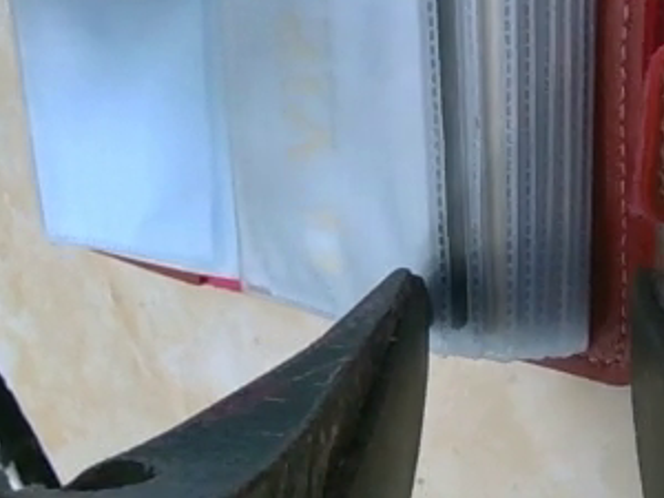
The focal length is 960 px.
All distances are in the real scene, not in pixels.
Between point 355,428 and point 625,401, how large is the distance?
0.264ft

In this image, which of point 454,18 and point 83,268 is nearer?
point 454,18

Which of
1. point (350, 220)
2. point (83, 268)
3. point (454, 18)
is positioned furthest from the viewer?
point (83, 268)

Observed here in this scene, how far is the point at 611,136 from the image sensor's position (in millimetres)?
138

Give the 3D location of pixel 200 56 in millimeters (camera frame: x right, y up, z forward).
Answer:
(-24, 37, 190)

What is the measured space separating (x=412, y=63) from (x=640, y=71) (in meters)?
0.034

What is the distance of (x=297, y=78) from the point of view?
163mm

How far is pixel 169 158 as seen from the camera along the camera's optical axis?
204 mm

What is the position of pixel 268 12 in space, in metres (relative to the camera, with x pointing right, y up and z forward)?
(-0.010, 0.040, 0.165)

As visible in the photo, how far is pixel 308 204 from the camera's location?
16.9 cm

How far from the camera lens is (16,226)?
10.86 inches

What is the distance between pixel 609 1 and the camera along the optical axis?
13.3 centimetres

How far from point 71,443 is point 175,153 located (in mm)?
114

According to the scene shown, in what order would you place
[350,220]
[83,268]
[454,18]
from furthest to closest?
[83,268], [350,220], [454,18]

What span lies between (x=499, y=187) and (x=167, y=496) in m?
0.083

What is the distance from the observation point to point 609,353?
0.152 meters

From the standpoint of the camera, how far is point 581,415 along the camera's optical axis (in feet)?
0.544

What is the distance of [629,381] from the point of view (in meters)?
0.151

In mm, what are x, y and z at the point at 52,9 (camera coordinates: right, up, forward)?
(-58, 51, 218)

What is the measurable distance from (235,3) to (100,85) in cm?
5.1

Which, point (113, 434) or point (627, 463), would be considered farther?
point (113, 434)

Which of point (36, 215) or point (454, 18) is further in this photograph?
point (36, 215)

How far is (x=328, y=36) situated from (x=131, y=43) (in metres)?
0.064
